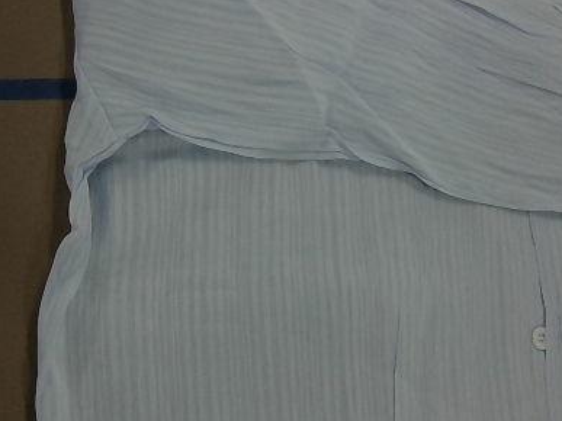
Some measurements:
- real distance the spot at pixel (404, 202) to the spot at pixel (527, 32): 5.3 inches.
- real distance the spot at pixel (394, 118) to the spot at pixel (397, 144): 0.6 inches.
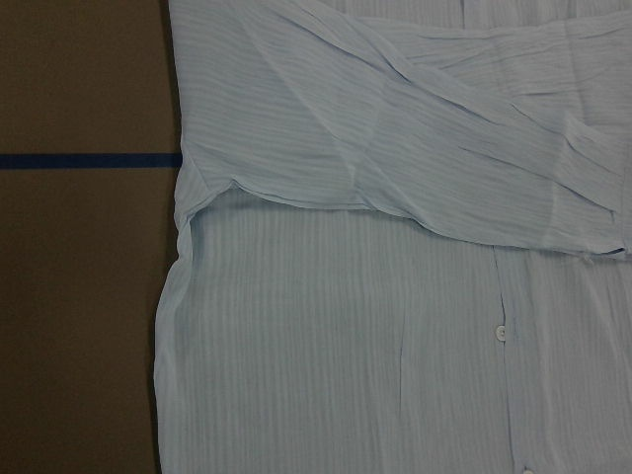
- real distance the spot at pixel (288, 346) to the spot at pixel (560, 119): 12.4 inches.
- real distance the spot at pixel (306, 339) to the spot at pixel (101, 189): 6.6 inches.
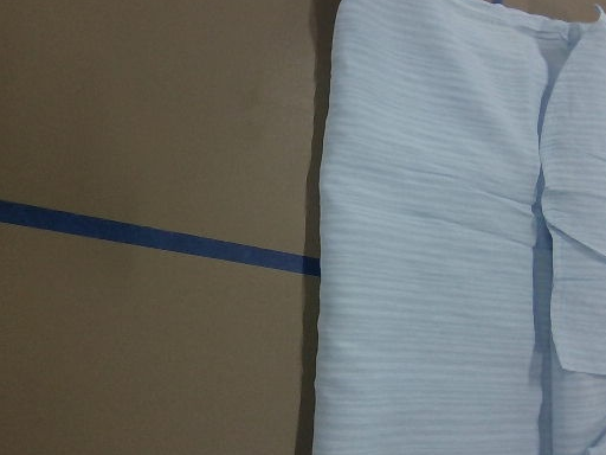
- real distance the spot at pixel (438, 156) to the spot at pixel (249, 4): 5.9 inches.
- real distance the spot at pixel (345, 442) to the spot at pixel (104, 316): 5.6 inches.
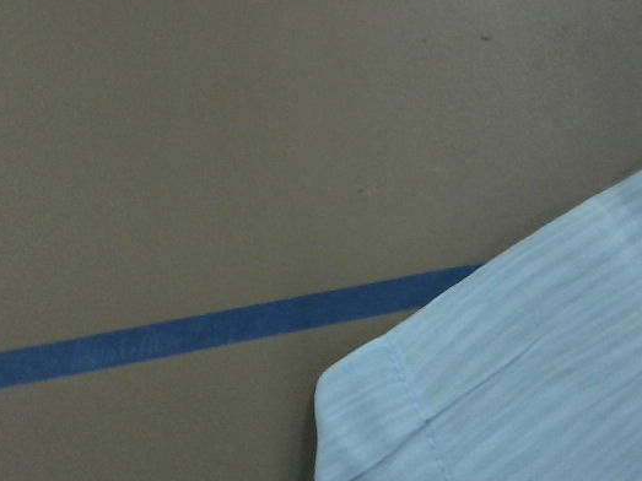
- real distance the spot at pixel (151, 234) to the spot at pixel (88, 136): 1.5 inches.
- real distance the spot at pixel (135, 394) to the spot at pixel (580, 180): 5.9 inches.
